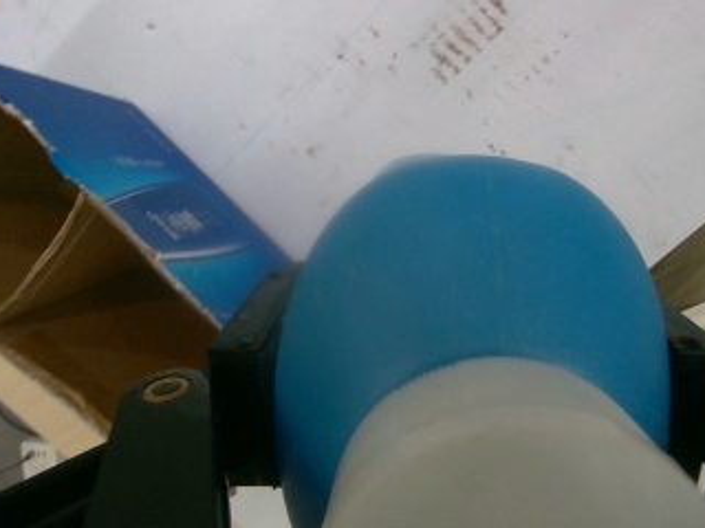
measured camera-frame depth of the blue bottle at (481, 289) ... 6.9 centimeters
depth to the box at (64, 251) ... 26.4 centimeters
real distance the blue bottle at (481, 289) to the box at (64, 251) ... 25.7 centimeters
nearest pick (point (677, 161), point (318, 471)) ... point (318, 471)
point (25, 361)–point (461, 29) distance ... 35.1 centimeters
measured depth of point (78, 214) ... 24.6 centimeters
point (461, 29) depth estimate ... 35.1 centimeters
